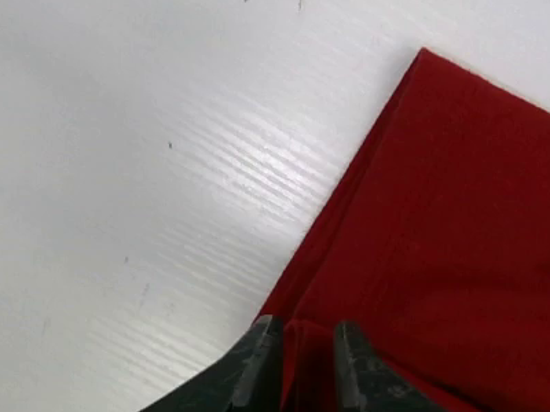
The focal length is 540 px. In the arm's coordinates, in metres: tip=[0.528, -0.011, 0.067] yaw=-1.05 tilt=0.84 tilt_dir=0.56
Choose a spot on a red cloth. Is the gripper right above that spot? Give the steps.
Red cloth: at (527, 273)
Going straight down, the gripper lands at: (318, 310)
Offset right in the picture ≈ 0.071 m
Offset up in the picture ≈ 0.013 m
Picture right, in the arm's axes = (cos(yaw), sin(yaw)) = (cos(-1.05), sin(-1.05)) = (0.498, -0.867)
Picture up, in the arm's axes = (-sin(yaw), cos(yaw)) = (0.867, 0.498)
Move = offset right × picture right + offset up × picture up = 0.071 × (0.498, -0.867) + 0.013 × (0.867, 0.498) = (0.047, -0.055) m
Target = tip + move = (0.528, -0.011) + (0.047, -0.055) = (0.575, -0.066) m
Length of the move = √(0.047² + (-0.055)²) = 0.072 m
Lined up (within 0.02 m)? 0.072 ≥ 0.02, so no
